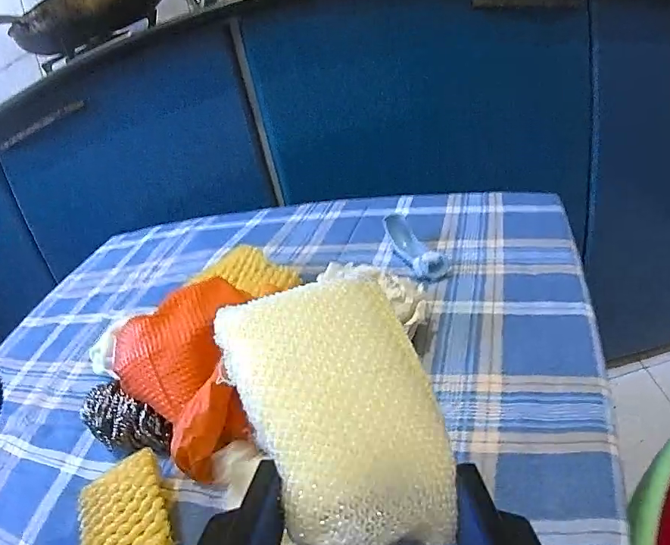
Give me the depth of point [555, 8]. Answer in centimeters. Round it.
Measured from the camera, point [555, 8] is 50 cm away.
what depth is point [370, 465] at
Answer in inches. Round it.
Point [370, 465] lies at roughly 4 in from the camera.
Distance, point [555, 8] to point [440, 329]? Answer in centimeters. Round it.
Straight-line distance, point [555, 8] to point [440, 329]: 51 cm.
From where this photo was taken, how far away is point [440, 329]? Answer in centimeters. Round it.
Along the camera's viewing axis, point [440, 329] is 27 cm out.
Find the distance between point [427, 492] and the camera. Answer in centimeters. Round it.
From the viewpoint of this photo, point [427, 492] is 10 cm away.
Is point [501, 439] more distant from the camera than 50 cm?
No
